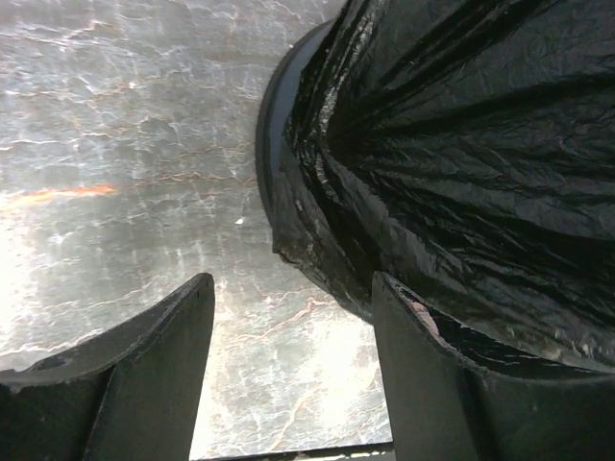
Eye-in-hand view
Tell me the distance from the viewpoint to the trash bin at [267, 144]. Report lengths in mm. 277 mm
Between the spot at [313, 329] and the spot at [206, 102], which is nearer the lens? the spot at [206, 102]
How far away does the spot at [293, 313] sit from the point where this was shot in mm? 301 mm
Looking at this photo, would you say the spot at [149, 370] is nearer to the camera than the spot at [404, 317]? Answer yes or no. yes
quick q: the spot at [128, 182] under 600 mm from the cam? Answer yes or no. yes
